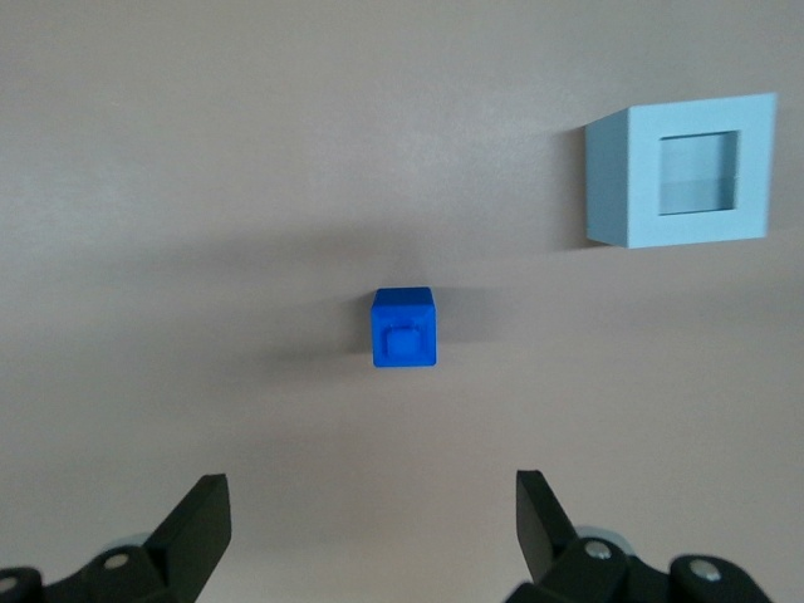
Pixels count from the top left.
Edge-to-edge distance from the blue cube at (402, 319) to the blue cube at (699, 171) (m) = 0.129
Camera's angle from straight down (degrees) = 12
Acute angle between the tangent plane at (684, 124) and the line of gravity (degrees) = 88
